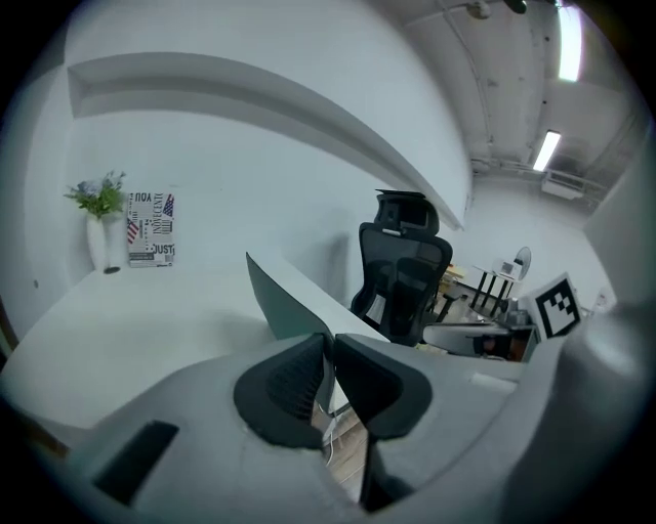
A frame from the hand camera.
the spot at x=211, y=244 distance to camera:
20.7 inches
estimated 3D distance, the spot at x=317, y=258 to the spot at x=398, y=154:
33.1 inches
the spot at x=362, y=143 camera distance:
31.3 inches
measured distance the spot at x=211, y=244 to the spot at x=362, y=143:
37.9 inches
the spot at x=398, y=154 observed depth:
32.5 inches
